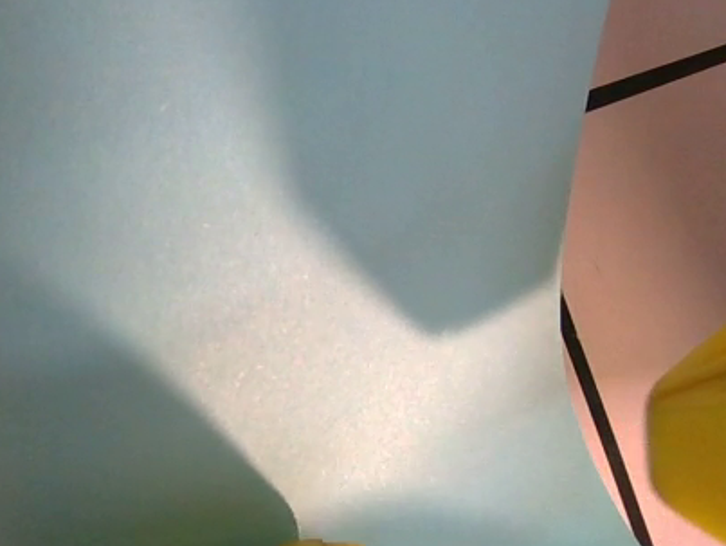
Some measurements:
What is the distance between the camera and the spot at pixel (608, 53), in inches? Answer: I'd say 6.0 in.
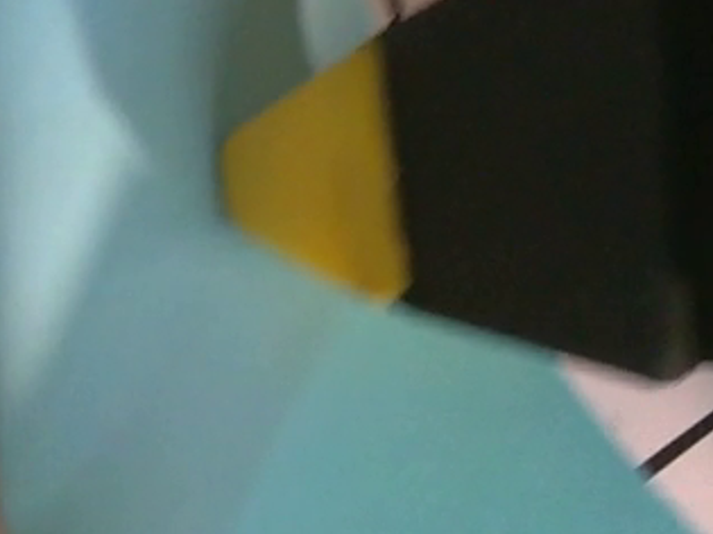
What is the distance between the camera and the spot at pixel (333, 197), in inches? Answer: I'd say 4.7 in.
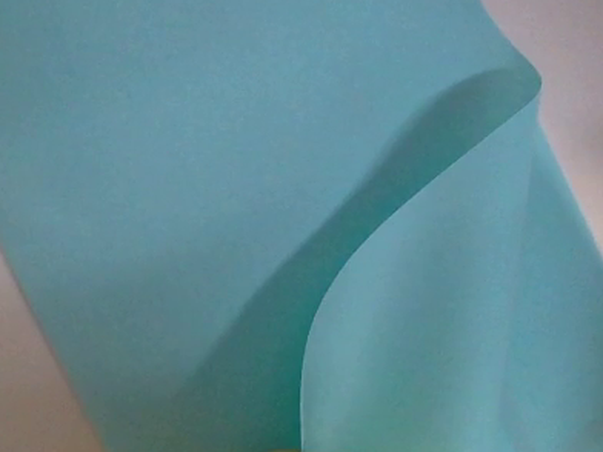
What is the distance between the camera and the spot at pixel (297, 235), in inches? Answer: I'd say 4.0 in.
